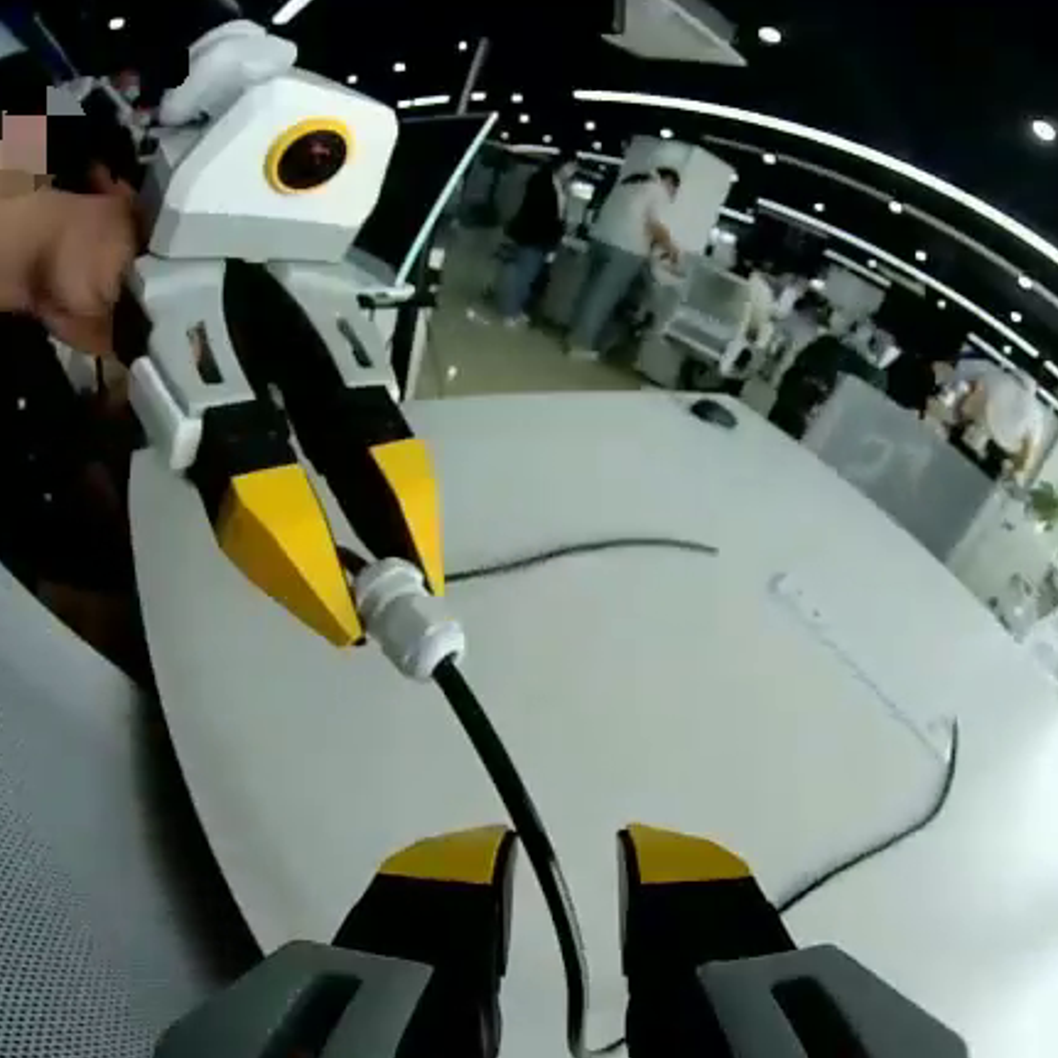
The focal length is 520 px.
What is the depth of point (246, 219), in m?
0.10
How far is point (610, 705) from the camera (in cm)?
36.9
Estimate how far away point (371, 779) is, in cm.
27.4
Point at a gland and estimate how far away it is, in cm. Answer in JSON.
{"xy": [406, 614], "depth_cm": 12.2}
